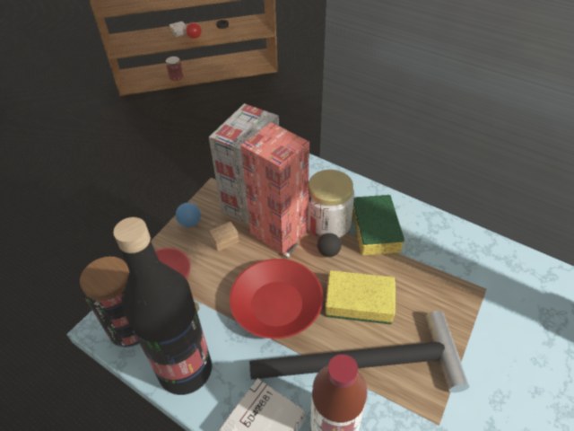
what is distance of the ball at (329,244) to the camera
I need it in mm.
783mm
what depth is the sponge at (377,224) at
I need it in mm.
812mm
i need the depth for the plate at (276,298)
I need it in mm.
755mm
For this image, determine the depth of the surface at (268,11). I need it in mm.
2568mm
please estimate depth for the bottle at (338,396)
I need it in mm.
510mm
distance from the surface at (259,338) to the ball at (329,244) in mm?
184mm
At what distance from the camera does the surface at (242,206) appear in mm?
832mm
